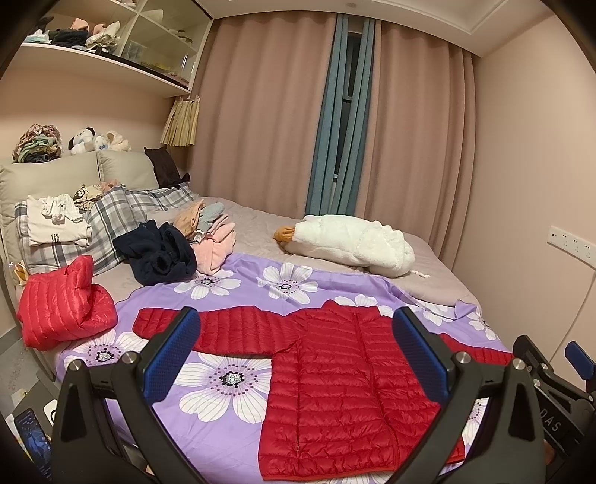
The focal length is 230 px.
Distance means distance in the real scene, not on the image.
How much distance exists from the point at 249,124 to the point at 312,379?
1602 millimetres

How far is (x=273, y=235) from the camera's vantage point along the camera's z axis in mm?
1184

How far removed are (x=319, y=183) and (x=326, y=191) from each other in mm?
73

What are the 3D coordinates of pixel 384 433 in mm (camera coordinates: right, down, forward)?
(139, 312, 267)

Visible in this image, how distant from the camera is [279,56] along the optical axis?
1.299 metres

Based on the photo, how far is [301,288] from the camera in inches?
32.28

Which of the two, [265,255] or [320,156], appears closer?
[265,255]

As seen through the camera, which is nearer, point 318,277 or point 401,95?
point 318,277

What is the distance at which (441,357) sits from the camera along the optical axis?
0.070m

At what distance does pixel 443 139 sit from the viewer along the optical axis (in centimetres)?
133.9

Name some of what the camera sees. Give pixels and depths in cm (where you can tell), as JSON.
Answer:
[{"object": "red quilted puffer jacket", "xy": [346, 387], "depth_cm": 37.8}, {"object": "dark navy garment", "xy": [160, 253], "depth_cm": 67.4}, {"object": "folded red jacket", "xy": [60, 302]}, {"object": "white plush goose", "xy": [346, 242], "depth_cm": 89.9}, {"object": "purple flowered sheet", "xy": [224, 376], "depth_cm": 38.9}]

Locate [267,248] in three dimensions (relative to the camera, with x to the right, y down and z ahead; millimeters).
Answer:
(-142, 15, 1006)

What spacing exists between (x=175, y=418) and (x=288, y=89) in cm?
178.2

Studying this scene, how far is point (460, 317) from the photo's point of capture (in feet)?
2.212

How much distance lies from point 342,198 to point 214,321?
4.197 ft

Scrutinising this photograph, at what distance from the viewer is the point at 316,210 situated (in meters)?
1.635

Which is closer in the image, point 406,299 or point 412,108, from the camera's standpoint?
point 406,299

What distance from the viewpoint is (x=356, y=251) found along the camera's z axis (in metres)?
0.879
